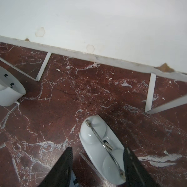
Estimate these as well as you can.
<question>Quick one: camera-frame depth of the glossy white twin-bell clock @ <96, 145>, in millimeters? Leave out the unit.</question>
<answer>139</answer>
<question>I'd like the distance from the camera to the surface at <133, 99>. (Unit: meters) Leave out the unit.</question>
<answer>0.236</answer>
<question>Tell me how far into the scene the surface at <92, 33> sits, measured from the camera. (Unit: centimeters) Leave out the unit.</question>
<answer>9.9</answer>
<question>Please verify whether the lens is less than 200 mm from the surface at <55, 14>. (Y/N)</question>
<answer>Y</answer>
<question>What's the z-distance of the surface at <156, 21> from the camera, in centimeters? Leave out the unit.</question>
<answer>9.1</answer>
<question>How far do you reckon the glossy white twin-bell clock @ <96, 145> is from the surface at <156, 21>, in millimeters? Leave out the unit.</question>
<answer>143</answer>
